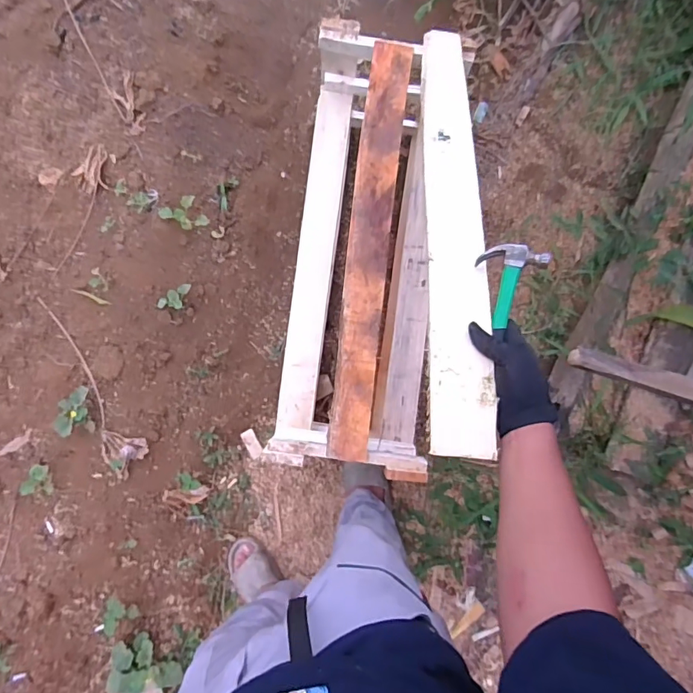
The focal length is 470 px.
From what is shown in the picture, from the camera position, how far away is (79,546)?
124.2 centimetres

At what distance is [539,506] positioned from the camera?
50.1 cm

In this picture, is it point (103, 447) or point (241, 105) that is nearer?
point (103, 447)

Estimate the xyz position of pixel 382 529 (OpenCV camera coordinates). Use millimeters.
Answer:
(79, 403, 1035)

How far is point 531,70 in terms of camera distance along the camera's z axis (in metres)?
1.39

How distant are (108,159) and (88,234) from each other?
0.21m

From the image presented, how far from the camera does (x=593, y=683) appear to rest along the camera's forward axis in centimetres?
29.6

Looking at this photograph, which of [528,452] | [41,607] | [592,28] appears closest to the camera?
[528,452]

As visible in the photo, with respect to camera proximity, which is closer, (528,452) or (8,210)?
(528,452)

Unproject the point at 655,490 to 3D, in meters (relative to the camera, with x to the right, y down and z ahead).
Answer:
(0.695, 0.323, 1.059)

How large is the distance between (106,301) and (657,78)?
159.8cm

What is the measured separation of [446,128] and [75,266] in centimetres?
103.4

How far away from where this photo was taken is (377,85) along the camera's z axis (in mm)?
1044

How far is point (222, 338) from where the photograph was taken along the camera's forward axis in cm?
134.8

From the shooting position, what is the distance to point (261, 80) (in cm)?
140.6

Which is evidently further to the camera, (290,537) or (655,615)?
(290,537)

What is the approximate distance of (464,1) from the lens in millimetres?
1353

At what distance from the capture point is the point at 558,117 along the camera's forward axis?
1372 mm

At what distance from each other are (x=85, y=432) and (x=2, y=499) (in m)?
0.28

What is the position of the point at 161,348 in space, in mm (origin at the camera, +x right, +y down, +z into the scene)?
(-507, 4, 1293)

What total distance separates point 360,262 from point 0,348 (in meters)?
1.04

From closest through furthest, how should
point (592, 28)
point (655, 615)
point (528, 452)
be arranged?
point (528, 452) → point (655, 615) → point (592, 28)

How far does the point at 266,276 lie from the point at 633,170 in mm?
1049
